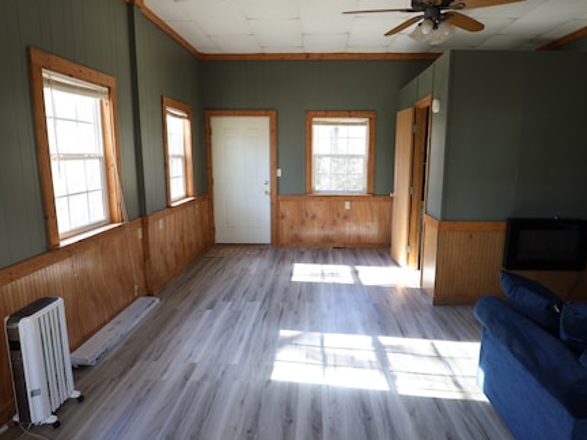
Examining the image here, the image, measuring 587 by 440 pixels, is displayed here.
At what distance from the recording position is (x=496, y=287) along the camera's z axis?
12.6ft

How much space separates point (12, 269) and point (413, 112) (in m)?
4.34

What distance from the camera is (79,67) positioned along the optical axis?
9.49 ft

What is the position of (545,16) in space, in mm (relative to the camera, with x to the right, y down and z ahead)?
(2800, -2255, 4048)

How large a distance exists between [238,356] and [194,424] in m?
0.74

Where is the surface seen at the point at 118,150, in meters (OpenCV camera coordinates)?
(-1.62, -0.65, 3.50)

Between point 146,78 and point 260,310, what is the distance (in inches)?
108

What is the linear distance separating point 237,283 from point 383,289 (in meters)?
1.75

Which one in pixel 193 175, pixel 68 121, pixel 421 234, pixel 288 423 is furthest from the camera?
pixel 193 175

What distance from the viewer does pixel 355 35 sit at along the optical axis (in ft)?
15.6

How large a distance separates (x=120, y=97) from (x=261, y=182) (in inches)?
114

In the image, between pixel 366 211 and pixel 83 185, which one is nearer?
pixel 83 185

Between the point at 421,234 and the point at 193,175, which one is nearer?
the point at 421,234

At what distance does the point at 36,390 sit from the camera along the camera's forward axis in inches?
83.3

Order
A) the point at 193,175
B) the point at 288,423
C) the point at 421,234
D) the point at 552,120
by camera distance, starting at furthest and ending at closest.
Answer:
the point at 193,175
the point at 421,234
the point at 552,120
the point at 288,423

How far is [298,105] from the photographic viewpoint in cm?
593

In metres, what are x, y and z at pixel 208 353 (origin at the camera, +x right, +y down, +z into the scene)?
(-0.67, 1.05, 2.96)

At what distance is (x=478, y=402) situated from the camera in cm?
237

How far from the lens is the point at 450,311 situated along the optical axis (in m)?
3.73

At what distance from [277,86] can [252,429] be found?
16.4ft

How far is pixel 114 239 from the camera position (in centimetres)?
347

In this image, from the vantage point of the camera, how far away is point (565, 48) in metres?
4.84

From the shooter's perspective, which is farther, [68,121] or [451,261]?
[451,261]
